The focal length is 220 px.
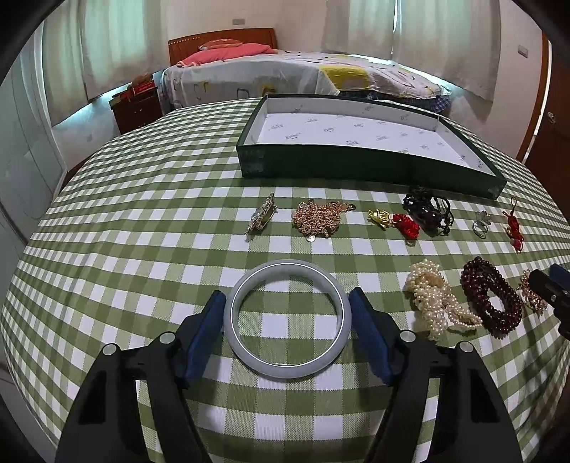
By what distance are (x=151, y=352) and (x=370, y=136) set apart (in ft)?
1.069

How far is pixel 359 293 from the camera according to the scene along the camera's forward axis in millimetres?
109

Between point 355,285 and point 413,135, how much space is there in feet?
1.010

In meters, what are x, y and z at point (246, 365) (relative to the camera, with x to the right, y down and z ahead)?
(-0.022, 0.067, 0.100)

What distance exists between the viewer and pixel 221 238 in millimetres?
156

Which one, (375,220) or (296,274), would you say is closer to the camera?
(296,274)

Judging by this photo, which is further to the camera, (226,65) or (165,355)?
(226,65)

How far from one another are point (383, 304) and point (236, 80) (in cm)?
97.9

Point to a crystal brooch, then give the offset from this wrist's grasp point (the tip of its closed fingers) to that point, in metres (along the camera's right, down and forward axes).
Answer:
(260, 217), offset (-0.019, -0.050, 0.027)

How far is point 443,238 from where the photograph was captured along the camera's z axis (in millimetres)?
153

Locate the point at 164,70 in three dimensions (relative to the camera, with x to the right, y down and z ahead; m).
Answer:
(-1.242, -1.683, 1.427)

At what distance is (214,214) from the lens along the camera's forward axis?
0.570 ft

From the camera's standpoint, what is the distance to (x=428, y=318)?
0.318 ft

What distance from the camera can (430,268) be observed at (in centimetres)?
11.7

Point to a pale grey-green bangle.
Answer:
(287, 316)

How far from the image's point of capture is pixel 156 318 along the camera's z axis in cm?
11.4

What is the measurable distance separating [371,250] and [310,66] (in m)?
0.603

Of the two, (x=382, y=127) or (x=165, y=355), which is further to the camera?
(x=382, y=127)

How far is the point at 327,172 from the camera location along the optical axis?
0.638 ft

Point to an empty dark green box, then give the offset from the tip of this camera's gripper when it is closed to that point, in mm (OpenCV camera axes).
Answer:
(370,167), offset (77, -101, 56)
